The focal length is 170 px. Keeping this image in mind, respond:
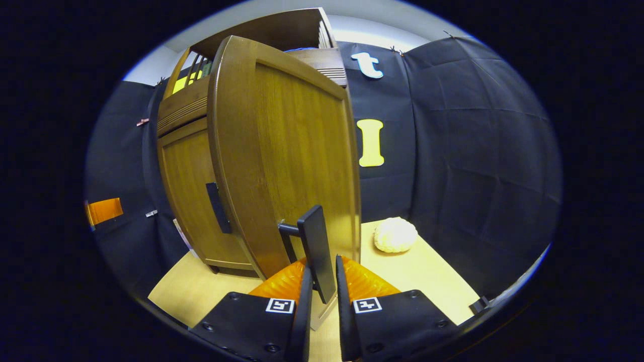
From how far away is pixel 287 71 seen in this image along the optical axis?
4.84 inches

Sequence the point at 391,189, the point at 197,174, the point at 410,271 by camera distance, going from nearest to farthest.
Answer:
the point at 197,174 < the point at 410,271 < the point at 391,189

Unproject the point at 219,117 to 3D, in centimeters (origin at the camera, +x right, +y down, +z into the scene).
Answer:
(-6.4, -4.7, 7.6)

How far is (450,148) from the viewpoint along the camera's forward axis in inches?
26.34

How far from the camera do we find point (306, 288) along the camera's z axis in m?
0.082

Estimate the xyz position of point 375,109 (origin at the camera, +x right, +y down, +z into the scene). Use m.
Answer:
(0.302, -0.495, 0.799)

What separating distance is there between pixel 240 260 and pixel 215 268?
0.770 feet

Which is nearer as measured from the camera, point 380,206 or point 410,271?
point 410,271

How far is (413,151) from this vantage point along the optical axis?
90.3 cm

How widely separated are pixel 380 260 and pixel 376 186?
0.499 m

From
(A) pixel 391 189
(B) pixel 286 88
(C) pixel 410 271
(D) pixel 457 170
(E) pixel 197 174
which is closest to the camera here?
(B) pixel 286 88

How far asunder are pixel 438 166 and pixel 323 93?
2.969ft

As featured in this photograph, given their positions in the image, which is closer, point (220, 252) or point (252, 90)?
point (252, 90)

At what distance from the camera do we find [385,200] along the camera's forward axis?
0.930 m

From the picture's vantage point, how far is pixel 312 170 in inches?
7.26

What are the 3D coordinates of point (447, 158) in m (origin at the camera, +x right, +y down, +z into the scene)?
(0.708, -0.171, 0.709)

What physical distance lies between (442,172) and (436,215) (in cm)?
31.2

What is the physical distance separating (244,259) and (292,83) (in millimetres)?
488

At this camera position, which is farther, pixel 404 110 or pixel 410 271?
pixel 404 110

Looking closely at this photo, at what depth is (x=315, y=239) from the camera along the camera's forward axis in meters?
0.114

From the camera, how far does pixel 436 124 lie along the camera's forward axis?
725 millimetres

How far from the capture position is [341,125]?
0.857 feet

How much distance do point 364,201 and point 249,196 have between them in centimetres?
85.5
